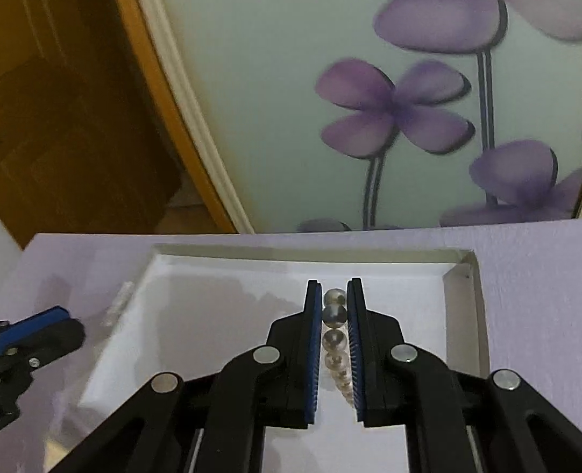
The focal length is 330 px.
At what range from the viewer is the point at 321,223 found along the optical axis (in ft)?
2.51

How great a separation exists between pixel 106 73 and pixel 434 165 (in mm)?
1643

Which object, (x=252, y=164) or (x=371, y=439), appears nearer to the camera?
(x=371, y=439)

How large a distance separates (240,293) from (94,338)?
0.559 ft

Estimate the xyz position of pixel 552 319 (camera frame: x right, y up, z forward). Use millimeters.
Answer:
(176, -63, 172)

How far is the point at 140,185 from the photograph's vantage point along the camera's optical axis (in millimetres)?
1698

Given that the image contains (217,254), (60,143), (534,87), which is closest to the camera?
(217,254)

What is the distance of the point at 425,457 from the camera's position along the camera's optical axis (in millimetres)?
45

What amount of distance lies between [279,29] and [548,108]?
1.608 ft

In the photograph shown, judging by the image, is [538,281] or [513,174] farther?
[513,174]

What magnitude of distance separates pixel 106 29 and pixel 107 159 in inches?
28.21

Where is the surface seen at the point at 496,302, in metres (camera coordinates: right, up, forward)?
(0.143, -0.050, 0.199)

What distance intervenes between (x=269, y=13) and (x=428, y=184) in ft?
1.43

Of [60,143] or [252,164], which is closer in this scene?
[252,164]

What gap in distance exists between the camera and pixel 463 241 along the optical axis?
0.25m

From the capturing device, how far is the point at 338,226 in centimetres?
75.8

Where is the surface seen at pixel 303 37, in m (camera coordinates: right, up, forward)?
(0.012, 0.317, 0.464)

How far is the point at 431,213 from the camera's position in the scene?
2.169 ft

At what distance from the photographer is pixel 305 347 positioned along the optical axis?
0.276ft

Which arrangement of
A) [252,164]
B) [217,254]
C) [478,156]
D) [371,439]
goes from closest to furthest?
[371,439]
[217,254]
[478,156]
[252,164]

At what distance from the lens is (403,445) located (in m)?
0.16

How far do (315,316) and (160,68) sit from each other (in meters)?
0.62

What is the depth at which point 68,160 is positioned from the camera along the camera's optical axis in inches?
47.71
